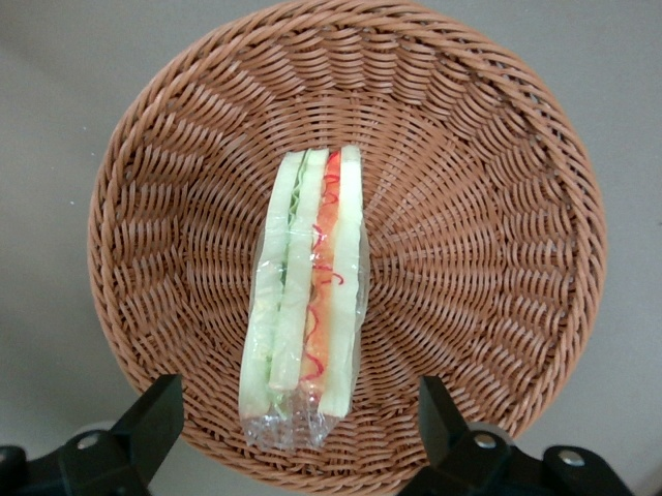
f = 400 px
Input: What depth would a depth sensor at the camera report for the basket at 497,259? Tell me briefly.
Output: About 10.4 in.
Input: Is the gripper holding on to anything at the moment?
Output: No, the gripper's jaws are open and not holding anything.
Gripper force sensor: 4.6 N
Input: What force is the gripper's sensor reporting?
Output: The gripper force sensor reads 4.6 N.
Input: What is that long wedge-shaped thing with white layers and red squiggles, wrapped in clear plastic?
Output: It looks like a wrapped sandwich, possibly a toy one.
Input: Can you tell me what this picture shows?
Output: It shows a view from above of a plastic-wrapped sandwich lying in a round brown woven basket on a grey surface, with two black gripper jaws at the bottom edge.
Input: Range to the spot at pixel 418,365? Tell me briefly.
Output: The depth is 11.1 in.
